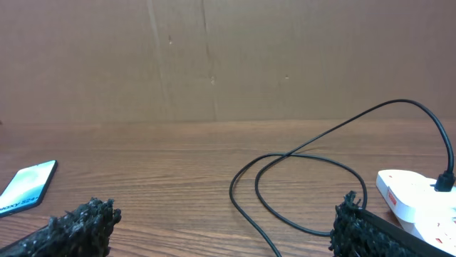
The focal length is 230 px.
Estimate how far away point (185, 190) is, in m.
0.402
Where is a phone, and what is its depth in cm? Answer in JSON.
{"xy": [23, 195], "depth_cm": 41.9}
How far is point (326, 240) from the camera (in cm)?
28.8
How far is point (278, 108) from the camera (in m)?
0.619
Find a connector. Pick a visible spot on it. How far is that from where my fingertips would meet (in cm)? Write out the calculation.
Where the fingertips would meet: pixel (225, 212), depth ≈ 9.5 cm
Connector: pixel (445, 180), depth ≈ 25.6 cm
Forward = object depth − fingertip depth = 25.6 − 9.5 = 16.1 cm
Right of the fingertips ≈ 24.6 cm
Down from the fingertips ≈ 2.5 cm
Straight-line distance = √(forward² + right² + down²) = √(16.1² + 24.6² + 2.5²) = 29.5 cm
